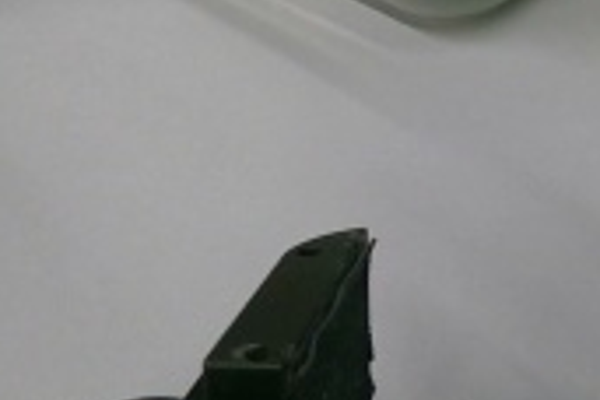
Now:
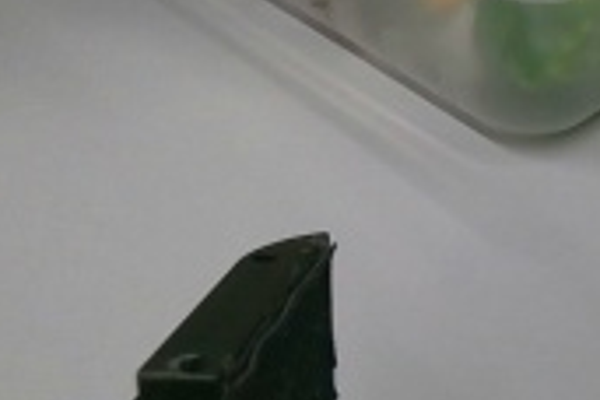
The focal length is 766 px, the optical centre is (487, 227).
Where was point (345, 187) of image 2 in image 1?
[259, 96]
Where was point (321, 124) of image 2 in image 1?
[232, 33]
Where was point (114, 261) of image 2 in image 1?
[13, 200]
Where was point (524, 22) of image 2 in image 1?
out of view
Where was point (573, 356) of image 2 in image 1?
[508, 245]
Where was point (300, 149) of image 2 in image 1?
[210, 61]
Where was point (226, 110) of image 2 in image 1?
[130, 30]
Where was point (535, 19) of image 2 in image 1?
out of view
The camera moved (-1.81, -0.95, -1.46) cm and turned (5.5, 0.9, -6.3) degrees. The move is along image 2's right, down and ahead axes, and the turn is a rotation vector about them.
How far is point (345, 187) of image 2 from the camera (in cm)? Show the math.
Same point in image 1: (259, 96)
Lens distortion: small
Corrected for the turn = (259, 96) rotated by (-5.5, -0.9, 6.3) degrees = (261, 146)
Shift in x = 261 - 345 = -84 px
Pixels from centre = 261 - 487 = -226 px
Depth = (focal length * move right - pixels from centre * move ahead) / shift = (766 * (-1.81) - (-226) * (-1.46)) / (-84) = (-1386.46 - 329.96) / (-84) = -1716.42 / (-84) = 20.4 cm
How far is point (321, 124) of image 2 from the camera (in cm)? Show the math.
Same point in image 1: (232, 33)
Lens distortion: small
Corrected for the turn = (232, 33) rotated by (-5.5, -0.9, 6.3) degrees = (243, 82)
Shift in x = 243 - 321 = -78 px
Pixels from centre = 243 - 487 = -244 px
Depth = (focal length * move right - pixels from centre * move ahead) / shift = (766 * (-1.81) - (-244) * (-1.46)) / (-78) = (-1386.46 - 356.24) / (-78) = -1742.7 / (-78) = 22.3 cm
